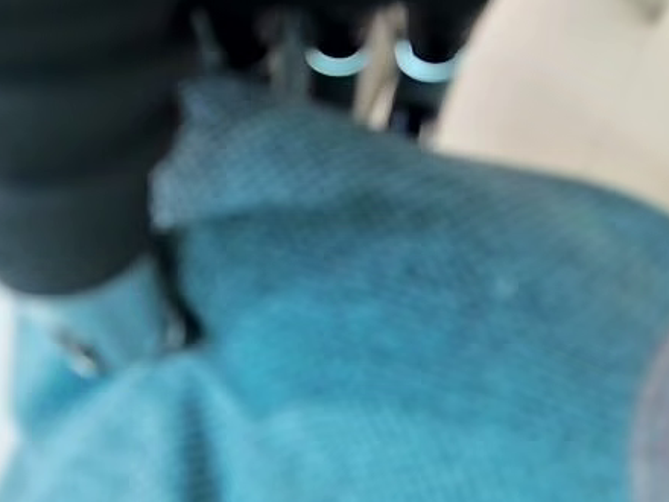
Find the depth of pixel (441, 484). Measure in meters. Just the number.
0.09
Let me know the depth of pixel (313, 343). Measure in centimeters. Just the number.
8
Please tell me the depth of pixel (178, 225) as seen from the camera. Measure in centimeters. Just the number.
9
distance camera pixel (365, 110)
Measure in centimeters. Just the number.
15
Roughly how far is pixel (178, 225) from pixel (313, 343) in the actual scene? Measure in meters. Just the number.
0.03
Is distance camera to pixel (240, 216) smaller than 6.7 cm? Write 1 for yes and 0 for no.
0
